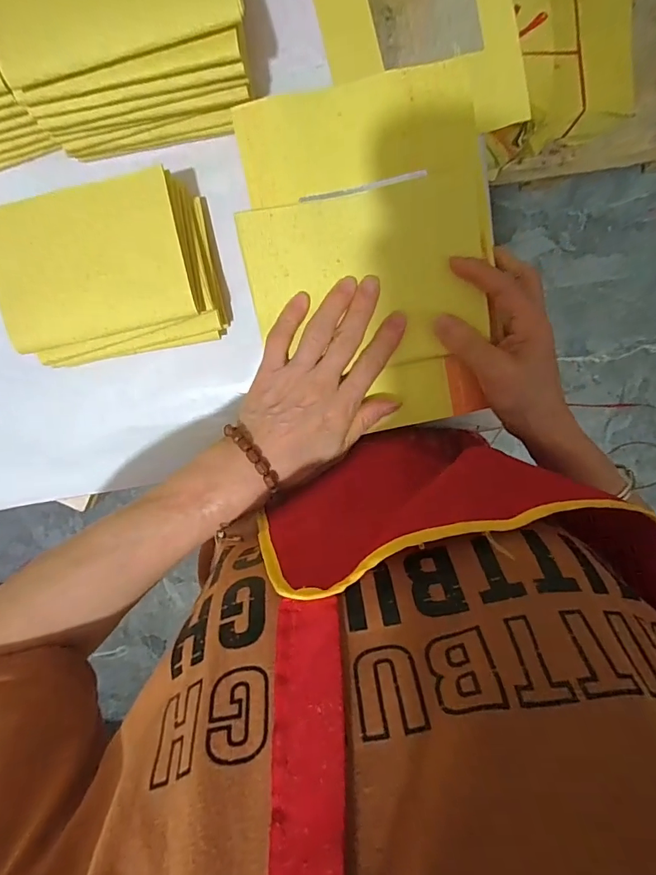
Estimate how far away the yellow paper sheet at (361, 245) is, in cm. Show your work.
Edges: (252, 301), (487, 301)
Physical size ~ 16.4 cm
Apparent size = 487 - 252 = 235 px
Focal length ~ 450 px
Depth = focal length * physical size / apparent size = 450 * 16.4 / 235 = 31.4 cm
